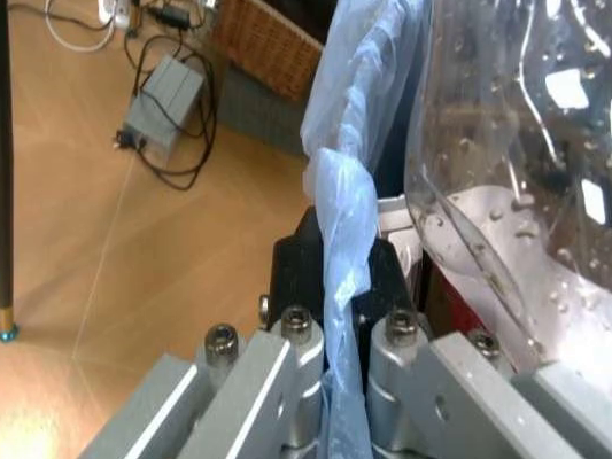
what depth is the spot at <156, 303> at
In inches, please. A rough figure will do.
34 in

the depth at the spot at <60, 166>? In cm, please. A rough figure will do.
91 cm

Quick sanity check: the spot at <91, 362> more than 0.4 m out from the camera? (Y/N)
Y

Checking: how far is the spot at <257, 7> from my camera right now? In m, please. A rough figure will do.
0.99 m

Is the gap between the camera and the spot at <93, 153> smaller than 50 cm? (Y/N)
N

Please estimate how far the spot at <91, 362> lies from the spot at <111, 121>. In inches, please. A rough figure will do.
20 in

